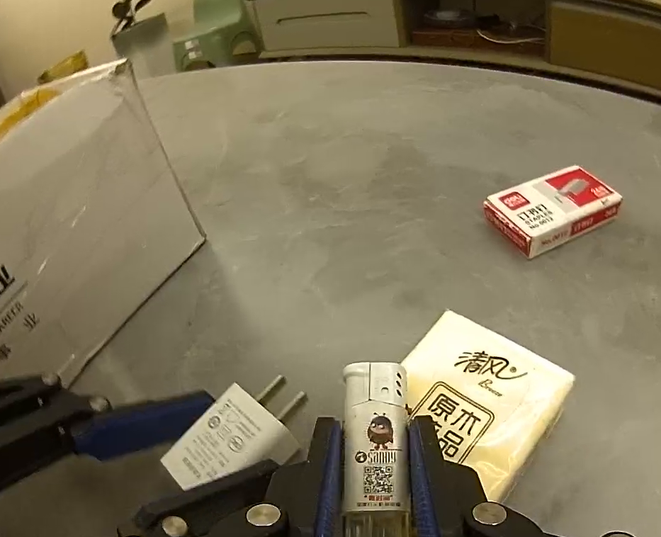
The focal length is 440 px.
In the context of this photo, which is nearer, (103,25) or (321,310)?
(321,310)

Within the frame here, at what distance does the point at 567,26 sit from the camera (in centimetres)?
92.5

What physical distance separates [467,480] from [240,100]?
408mm

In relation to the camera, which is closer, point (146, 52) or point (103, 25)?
point (146, 52)

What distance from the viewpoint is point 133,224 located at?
0.213 meters

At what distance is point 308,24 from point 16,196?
1496 millimetres

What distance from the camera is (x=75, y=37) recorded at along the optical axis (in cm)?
244.6

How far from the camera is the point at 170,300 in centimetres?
21.2

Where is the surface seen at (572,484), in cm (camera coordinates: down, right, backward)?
(6.6, 7.4, -10.8)

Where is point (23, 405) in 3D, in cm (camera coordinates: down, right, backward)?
(4.7, -11.7, -12.8)

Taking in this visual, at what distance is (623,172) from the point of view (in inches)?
8.36

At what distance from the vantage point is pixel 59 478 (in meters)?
0.150

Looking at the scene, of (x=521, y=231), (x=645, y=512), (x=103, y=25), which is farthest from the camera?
(x=103, y=25)

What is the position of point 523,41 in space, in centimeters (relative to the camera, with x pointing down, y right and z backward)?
(-69.7, 55.1, -108.5)

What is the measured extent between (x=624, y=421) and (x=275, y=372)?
0.131 metres

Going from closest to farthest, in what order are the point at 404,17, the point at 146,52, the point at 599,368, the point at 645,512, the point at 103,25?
the point at 645,512
the point at 599,368
the point at 404,17
the point at 146,52
the point at 103,25

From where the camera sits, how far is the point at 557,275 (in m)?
0.169

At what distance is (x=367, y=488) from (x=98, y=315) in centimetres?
16.9

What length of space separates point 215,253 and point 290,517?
0.569 ft

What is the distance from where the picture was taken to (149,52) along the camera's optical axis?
1873mm

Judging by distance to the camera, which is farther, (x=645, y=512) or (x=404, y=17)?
(x=404, y=17)

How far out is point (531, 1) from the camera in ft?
3.808
